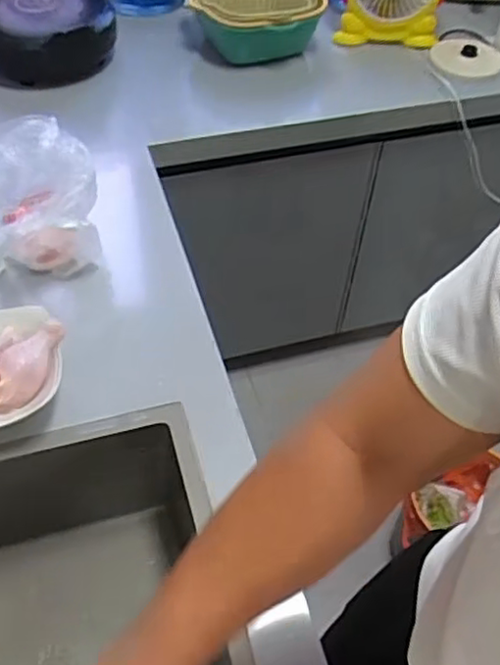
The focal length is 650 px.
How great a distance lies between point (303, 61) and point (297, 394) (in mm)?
821

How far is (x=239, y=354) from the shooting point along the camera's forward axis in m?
1.796

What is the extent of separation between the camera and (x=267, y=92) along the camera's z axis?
1539 millimetres

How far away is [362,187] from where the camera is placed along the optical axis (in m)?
1.503

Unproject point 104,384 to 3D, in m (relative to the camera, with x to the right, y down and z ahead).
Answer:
(-0.196, 0.070, 0.878)

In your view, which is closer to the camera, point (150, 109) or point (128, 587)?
point (128, 587)

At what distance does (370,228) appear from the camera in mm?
1686

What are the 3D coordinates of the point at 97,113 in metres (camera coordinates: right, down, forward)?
(-0.326, -0.470, 1.403)

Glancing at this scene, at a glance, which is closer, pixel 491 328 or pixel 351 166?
pixel 491 328

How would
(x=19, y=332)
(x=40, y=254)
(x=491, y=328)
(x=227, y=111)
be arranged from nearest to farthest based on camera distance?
(x=491, y=328), (x=19, y=332), (x=40, y=254), (x=227, y=111)

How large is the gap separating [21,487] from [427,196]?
4.230 ft

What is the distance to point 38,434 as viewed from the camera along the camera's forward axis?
31.09 inches

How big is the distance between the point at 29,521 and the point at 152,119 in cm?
96.2

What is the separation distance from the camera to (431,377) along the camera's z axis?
0.371 metres

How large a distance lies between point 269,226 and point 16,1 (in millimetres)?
678

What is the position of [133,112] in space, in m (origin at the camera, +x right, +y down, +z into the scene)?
(-0.257, -0.487, 1.450)

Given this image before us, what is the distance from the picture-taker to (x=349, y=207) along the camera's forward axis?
154.1 cm

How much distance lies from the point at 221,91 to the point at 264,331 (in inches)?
24.57

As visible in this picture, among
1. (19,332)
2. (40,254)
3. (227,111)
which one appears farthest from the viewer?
(227,111)

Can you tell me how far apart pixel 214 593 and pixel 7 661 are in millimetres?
517

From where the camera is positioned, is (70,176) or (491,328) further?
(70,176)

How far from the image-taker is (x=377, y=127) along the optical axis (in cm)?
134.2

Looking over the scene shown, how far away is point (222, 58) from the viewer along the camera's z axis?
4.589 feet
